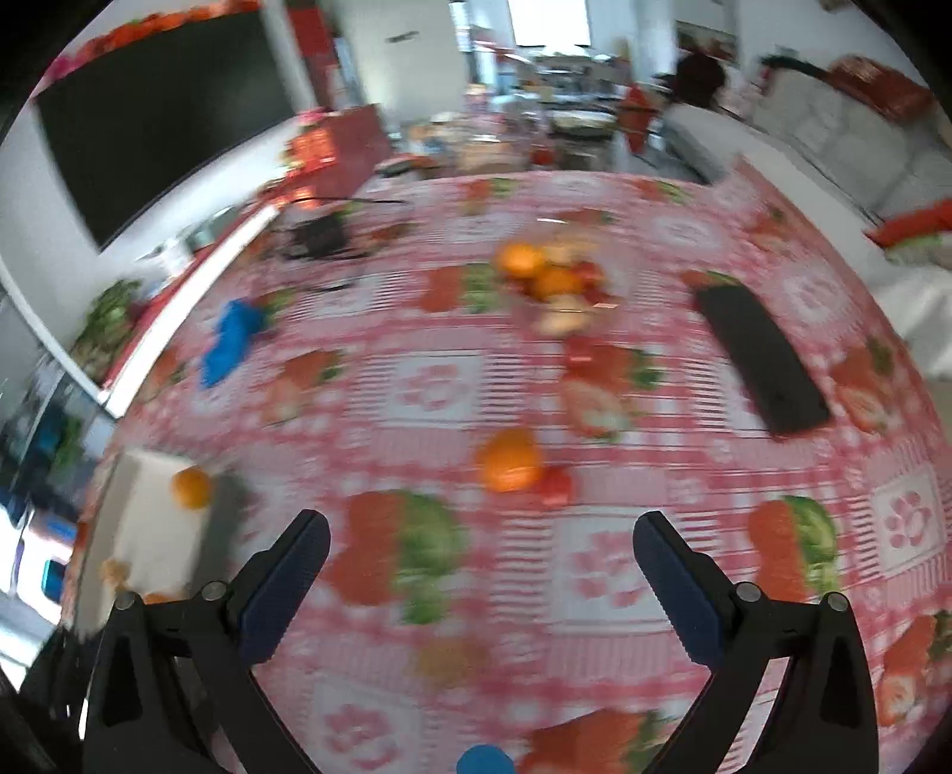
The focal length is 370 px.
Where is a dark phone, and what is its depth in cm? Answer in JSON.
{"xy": [788, 399], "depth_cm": 20.2}
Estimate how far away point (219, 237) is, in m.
1.46
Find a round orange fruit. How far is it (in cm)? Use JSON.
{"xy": [520, 259], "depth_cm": 27.0}
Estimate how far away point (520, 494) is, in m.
0.21
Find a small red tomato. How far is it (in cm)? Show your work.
Location: (557, 487)
Opposite edges: (555, 465), (555, 508)
Size in the image = 508 − 465 = 43 px
True size ≈ 2.4 cm
Distance from the camera = focal length × true size / size in the image = 370 × 2.4 / 43 = 20.7 cm
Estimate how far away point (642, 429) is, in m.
0.22
